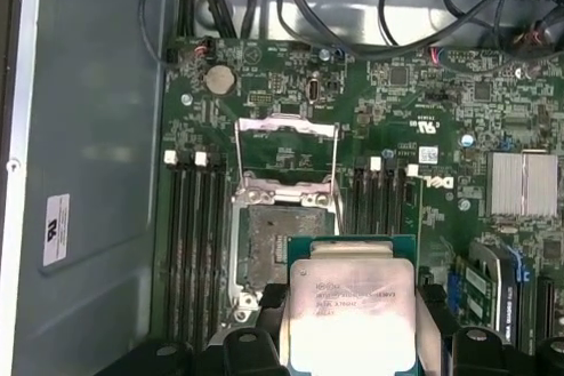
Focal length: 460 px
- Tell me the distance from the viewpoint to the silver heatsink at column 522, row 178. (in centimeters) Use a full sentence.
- In camera coordinates, the silver heatsink at column 522, row 178 has a depth of 30.0 centimeters.
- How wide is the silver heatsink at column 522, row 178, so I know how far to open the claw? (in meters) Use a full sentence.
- For the silver heatsink at column 522, row 178, the width is 0.046 meters.
